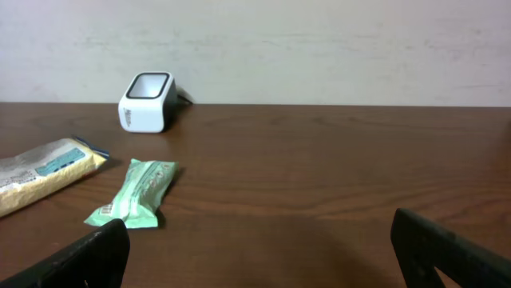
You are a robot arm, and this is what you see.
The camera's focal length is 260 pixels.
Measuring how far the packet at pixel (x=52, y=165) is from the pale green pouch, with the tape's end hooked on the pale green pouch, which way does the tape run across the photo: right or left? left
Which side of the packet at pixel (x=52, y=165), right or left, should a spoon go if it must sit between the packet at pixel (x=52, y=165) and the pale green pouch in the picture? right
